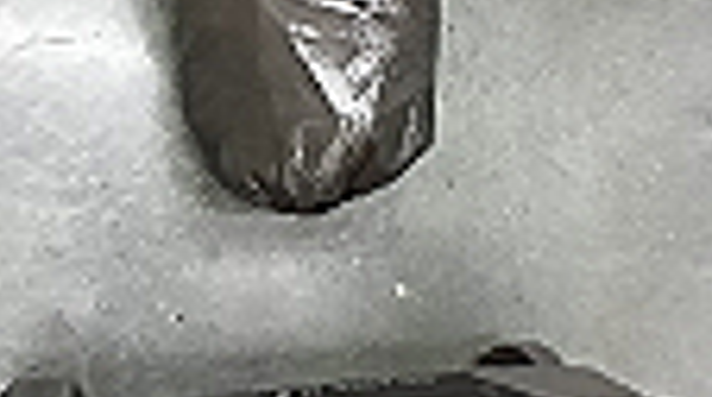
* **pixel of the pale grey floor:** column 664, row 166
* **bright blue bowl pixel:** No bright blue bowl visible
* **distance from camera to point column 608, row 236:** 100.3 cm
